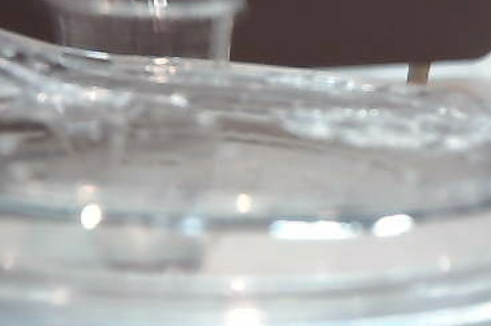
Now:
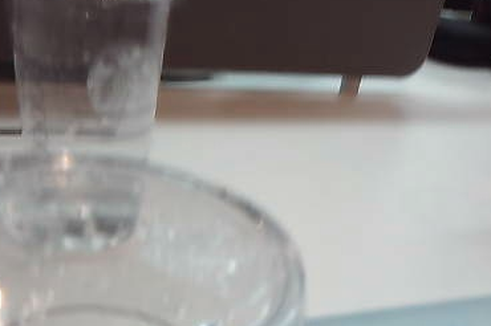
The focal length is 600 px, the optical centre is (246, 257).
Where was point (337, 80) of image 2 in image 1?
[404, 68]
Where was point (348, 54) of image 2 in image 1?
[415, 44]
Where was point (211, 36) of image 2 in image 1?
[268, 40]
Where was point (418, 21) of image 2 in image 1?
out of view
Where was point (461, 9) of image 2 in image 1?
out of view
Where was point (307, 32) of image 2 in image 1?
[369, 24]
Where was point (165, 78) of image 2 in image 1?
hidden
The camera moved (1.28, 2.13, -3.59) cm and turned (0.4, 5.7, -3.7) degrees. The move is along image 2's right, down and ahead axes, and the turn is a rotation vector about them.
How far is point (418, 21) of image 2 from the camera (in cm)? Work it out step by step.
Match in image 1: out of view, so can't triangulate
Estimated depth ~ 76.1 cm
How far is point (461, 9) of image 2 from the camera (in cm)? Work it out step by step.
Match in image 1: out of view, so can't triangulate
Estimated depth ~ 119.3 cm
